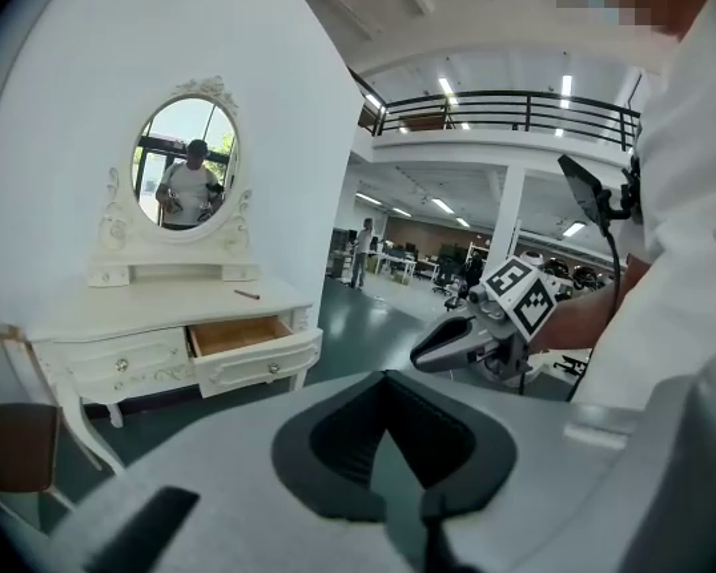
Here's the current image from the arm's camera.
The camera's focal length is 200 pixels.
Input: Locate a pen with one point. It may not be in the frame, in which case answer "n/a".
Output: (246,294)
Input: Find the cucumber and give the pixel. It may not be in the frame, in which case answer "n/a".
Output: n/a
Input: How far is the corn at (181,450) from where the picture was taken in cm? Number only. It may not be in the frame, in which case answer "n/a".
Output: n/a
